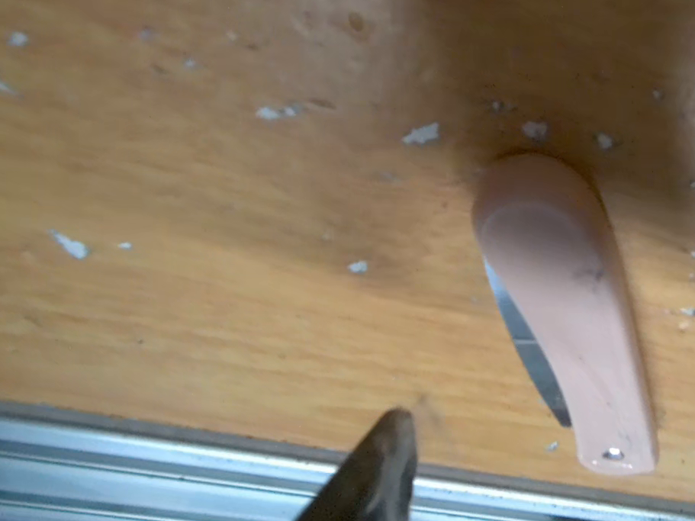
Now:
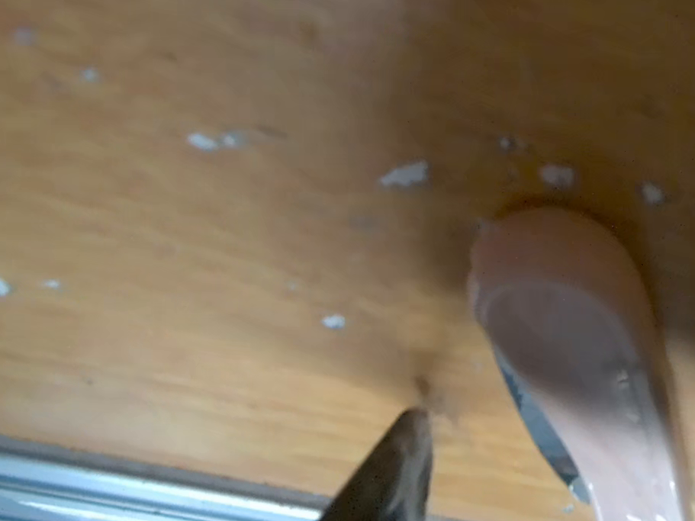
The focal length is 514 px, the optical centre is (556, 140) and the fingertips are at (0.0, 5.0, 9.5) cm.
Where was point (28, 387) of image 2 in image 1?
[83, 351]
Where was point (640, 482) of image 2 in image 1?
[610, 394]
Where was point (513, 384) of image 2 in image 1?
[505, 305]
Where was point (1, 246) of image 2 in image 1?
[88, 212]
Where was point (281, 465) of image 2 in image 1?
[300, 419]
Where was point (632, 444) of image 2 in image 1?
[602, 352]
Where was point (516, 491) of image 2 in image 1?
[506, 430]
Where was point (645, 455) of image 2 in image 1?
[612, 364]
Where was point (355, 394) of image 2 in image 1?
[372, 338]
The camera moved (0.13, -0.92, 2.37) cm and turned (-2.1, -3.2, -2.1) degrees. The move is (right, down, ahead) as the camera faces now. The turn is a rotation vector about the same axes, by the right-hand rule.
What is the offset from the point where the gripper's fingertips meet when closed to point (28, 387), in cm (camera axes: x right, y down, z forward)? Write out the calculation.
Match in image 1: (83, 351)
Lens distortion: small
With the camera's turn undone = (83, 351) rotated by (2.1, 3.2, 2.1) degrees = (133, 304)
Disparity in x = 133 - 28 = 105 px
Pixels from centre = 133 - 556 = -423 px
Depth = (focal length * move right - pixels from centre * move ahead) / disparity = (514 * 0.13 - (-423) * 2.37) / 105 = (66.82 - (-1002.51)) / 105 = 1069.33 / 105 = 10.2 cm
Right of the camera: about -10.6 cm
Down from the camera: about 4.6 cm
Offset = (right, down, depth) - fingertips = (-10.6, 4.6, 10.2) - (0.0, 5.0, 9.5) = (-10.6, -0.4, 0.7) cm
Would closing now pinch that exact spot? no
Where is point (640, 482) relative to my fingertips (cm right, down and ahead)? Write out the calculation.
Match in image 1: (610, 394)
Lens distortion: small
With the camera's turn undone = (610, 394) rotated by (2.1, 3.2, 2.1) degrees = (629, 375)
Disparity in y = 375 - 482 = -107 px
Pixels from centre = 375 - 140 = 235 px
Depth = (focal length * move down - pixels from centre * move ahead) / disparity = (514 * (-0.92) - 235 * 2.37) / (-107) = (-472.88 - 556.95) / (-107) = -1029.83 / (-107) = 9.6 cm
Right of the camera: about 1.6 cm
Down from the camera: about 6.0 cm
Offset = (right, down, depth) - fingertips = (1.6, 6.0, 9.6) - (0.0, 5.0, 9.5) = (1.6, 1.0, 0.1) cm
Would closing now pinch that exact spot? yes
